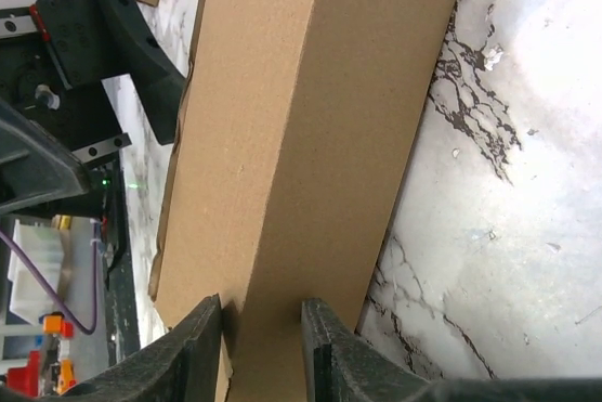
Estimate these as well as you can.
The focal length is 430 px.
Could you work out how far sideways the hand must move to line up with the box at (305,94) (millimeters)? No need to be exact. right 14
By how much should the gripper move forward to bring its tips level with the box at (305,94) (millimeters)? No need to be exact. 35
